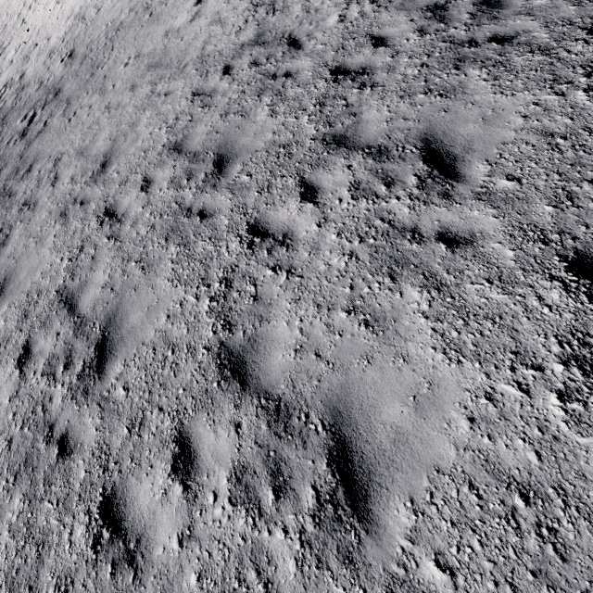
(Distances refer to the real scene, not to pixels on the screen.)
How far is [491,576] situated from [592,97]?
548 cm

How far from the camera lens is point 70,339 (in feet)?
16.8

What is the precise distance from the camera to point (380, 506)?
2643mm

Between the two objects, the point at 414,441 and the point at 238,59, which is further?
the point at 238,59

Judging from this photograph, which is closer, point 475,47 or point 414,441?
point 414,441

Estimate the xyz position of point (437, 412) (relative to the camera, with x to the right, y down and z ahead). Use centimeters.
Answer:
(135, 111, 282)

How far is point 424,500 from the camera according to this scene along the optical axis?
2559 millimetres

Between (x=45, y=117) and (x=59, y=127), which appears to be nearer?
(x=59, y=127)

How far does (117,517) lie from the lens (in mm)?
3395

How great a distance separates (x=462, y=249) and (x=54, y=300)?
7134mm

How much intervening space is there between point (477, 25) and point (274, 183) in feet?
15.2

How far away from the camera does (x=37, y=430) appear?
174 inches

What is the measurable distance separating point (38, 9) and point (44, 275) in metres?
29.2

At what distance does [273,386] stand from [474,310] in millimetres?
2363

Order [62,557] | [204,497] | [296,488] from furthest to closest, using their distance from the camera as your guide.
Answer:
[62,557] → [204,497] → [296,488]

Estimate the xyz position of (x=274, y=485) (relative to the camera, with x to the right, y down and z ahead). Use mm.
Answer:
(-221, 1910, 3004)

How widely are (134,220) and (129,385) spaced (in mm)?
3566

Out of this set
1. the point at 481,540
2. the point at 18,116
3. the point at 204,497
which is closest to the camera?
the point at 481,540

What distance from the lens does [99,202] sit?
705cm

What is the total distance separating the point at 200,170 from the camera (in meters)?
6.21

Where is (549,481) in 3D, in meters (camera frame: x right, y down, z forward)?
(2.02, 1.47, 2.36)

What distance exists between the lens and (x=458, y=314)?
125 inches

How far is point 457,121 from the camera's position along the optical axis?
14.5 feet
